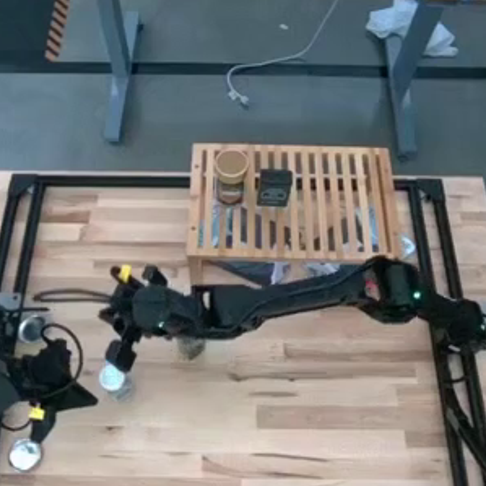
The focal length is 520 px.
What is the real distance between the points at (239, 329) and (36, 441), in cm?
35.0
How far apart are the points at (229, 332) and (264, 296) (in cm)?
7.3
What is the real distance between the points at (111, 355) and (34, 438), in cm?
16.5
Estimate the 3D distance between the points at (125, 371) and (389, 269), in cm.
43.3
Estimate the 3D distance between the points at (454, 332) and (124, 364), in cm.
56.8
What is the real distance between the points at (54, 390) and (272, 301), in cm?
37.3
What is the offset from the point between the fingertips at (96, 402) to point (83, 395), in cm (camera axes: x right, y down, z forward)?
-1.7, -1.6, -2.1
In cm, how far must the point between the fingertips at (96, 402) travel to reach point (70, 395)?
5.9
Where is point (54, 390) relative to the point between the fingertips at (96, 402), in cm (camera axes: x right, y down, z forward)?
-5.1, -3.5, -6.5
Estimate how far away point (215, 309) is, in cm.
77.3
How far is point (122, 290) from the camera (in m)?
0.795
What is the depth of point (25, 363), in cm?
81.6
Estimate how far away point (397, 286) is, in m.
0.743
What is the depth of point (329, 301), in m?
0.729
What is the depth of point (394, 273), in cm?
75.2
